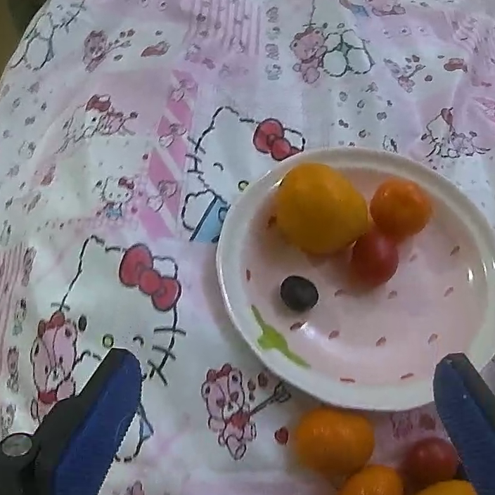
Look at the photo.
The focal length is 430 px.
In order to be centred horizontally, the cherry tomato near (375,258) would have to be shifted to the left.
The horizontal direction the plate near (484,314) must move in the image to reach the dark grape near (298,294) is left.
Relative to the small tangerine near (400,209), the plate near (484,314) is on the right in the image.
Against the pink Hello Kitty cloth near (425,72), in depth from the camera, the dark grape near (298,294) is closer.
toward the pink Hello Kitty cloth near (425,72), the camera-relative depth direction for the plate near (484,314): farther
